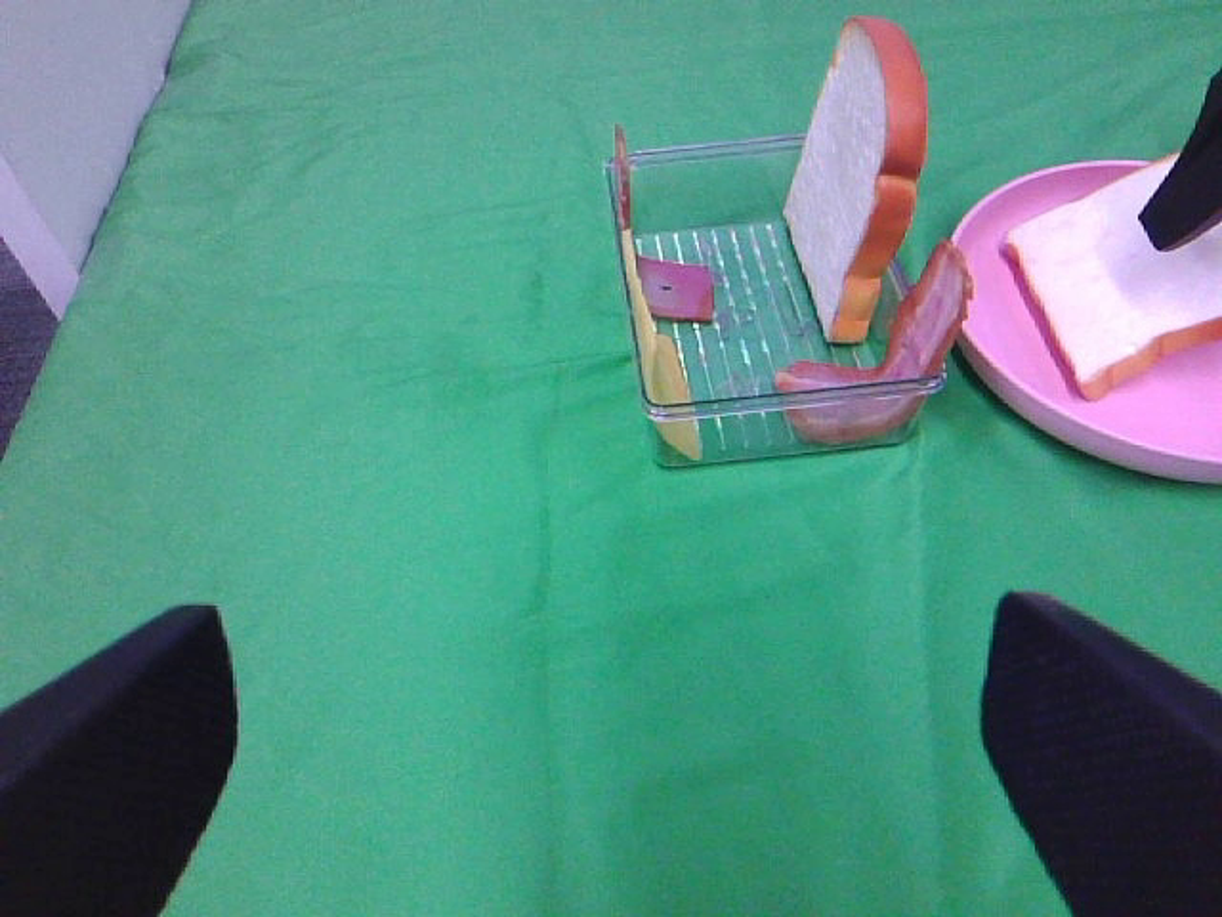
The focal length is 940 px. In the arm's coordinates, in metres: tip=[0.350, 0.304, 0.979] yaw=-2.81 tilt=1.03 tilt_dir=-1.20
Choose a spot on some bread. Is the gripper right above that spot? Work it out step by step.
Bread: at (1121, 304)
Spot straight below the gripper: below the image
Offset right in the image: about 0.242 m
Offset up in the image: about 0.278 m
Image right, in the arm's axes = (cos(yaw), sin(yaw)) = (cos(-2.81), sin(-2.81)) = (-0.946, -0.326)
Image up, in the arm's axes = (-sin(yaw), cos(yaw)) = (0.326, -0.946)
Move = offset right * image right + offset up * image up = 0.242 * (-0.946, -0.326) + 0.278 * (0.326, -0.946) = (-0.138, -0.342) m
Target = tip + move = (0.350, 0.304) + (-0.138, -0.342) = (0.212, -0.038) m
Length of the move = sqrt((-0.138)^2 + (-0.342)^2) = 0.369 m
Lined up (within 0.02 m)? 0.369 >= 0.02, so no
